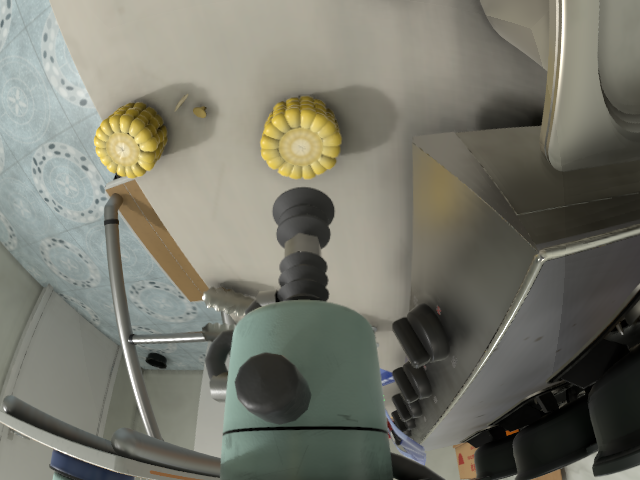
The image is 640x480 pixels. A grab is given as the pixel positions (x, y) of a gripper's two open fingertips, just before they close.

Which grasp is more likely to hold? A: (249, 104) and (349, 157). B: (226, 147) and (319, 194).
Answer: A

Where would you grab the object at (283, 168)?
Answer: [[245, 132], [356, 134]]

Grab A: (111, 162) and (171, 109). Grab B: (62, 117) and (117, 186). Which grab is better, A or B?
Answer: A

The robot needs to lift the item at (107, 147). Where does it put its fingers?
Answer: [[102, 101], [171, 168]]

